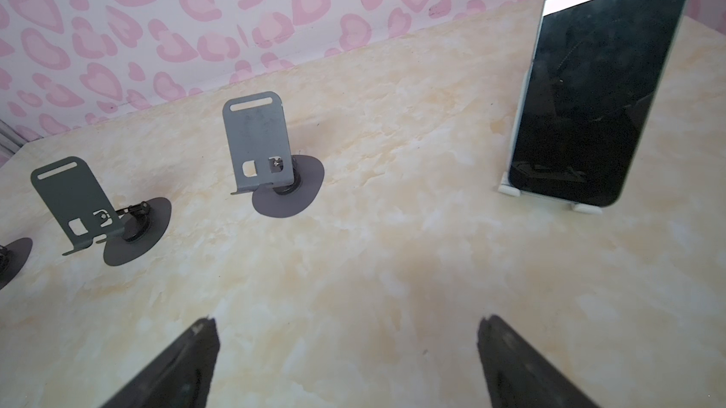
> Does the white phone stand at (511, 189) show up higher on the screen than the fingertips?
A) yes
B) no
A)
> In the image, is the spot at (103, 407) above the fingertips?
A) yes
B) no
B)
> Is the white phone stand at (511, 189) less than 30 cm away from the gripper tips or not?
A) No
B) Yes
B)
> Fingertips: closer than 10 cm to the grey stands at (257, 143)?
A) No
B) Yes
A)
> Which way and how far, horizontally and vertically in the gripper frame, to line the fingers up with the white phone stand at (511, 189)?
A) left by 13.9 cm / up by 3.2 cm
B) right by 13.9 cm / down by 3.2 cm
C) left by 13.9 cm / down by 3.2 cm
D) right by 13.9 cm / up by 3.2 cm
B)
